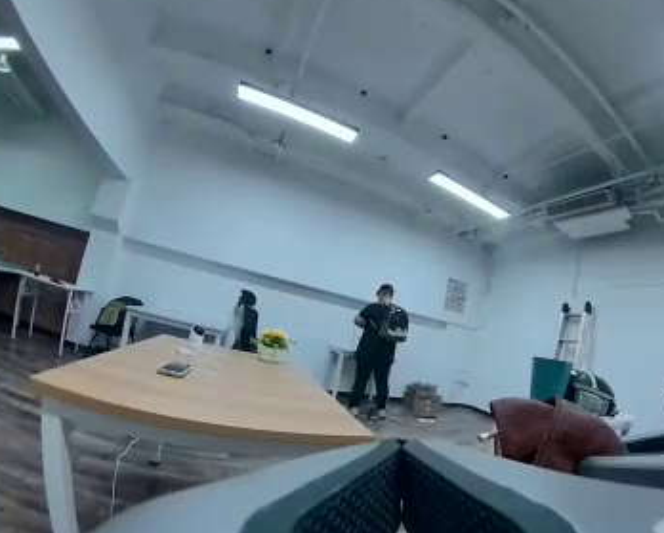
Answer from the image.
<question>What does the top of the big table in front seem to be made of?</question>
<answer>Wood, or something wood-look</answer>
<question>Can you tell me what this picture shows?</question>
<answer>It shows a white-walled room with a wood-topped table holding a phone and a pot of yellow flowers, a person in dark clothes and a cap standing near the far wall, and a ladder off to the right.</answer>
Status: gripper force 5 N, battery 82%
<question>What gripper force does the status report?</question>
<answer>5 N</answer>
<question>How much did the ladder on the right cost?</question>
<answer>I can't tell the ladder's price from a photo.</answer>
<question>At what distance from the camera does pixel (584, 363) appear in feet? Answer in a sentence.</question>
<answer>Judging by eye, pixel (584, 363) is 8.3 feet from the camera.</answer>
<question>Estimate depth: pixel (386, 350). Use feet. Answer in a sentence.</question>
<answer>Pixel (386, 350) lies at roughly 10.6 feet from the camera.</answer>
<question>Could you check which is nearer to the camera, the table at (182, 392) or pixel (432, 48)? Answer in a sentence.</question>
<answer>Of the table at (182, 392) and pixel (432, 48), the camera is closer to the table at (182, 392).</answer>
